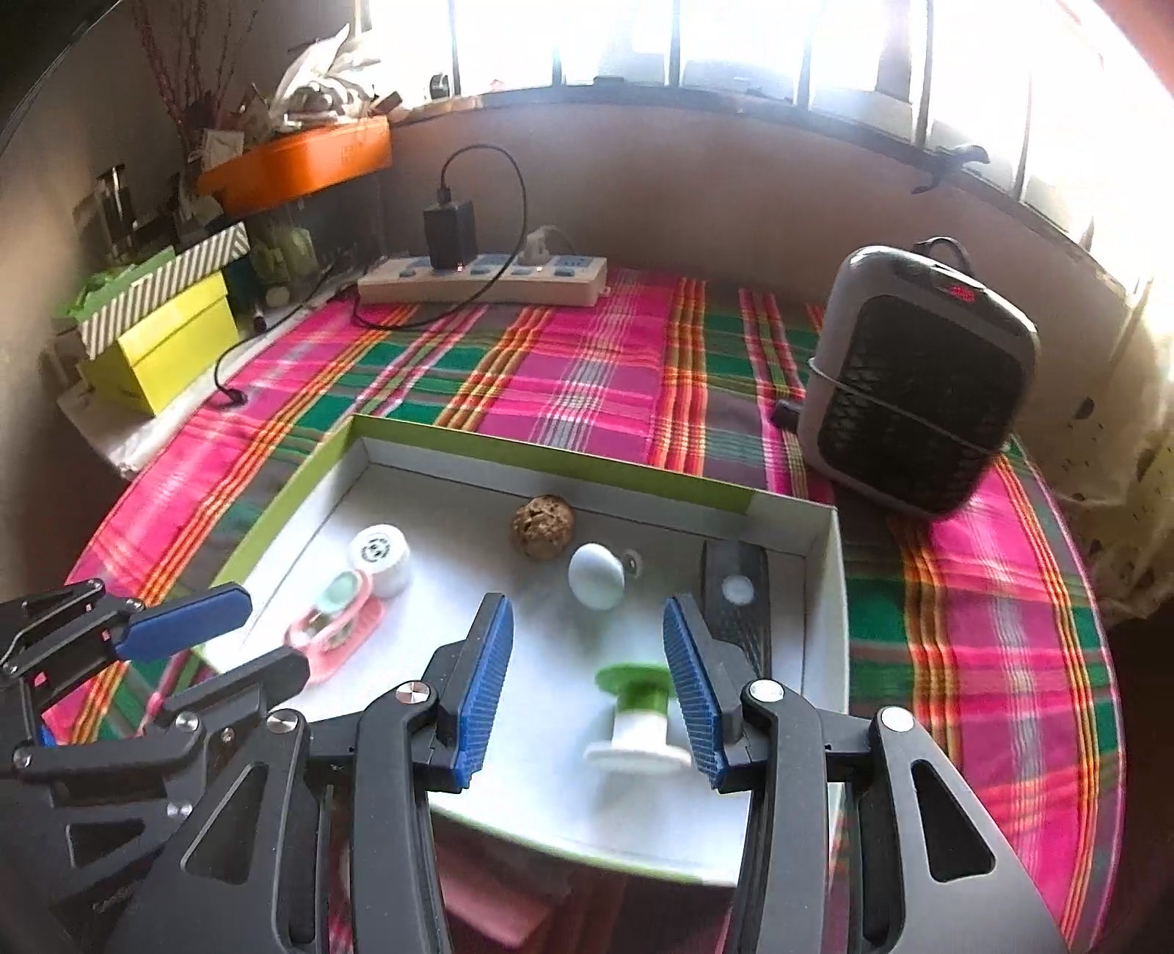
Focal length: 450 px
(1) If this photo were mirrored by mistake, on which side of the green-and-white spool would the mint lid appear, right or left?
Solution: right
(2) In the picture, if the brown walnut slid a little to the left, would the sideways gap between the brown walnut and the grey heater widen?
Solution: yes
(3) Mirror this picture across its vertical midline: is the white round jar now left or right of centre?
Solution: right
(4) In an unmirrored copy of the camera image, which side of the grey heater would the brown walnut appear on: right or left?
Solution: left
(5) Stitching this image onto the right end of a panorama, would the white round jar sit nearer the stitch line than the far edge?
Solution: yes
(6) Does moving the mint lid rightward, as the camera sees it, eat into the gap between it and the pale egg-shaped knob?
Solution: yes
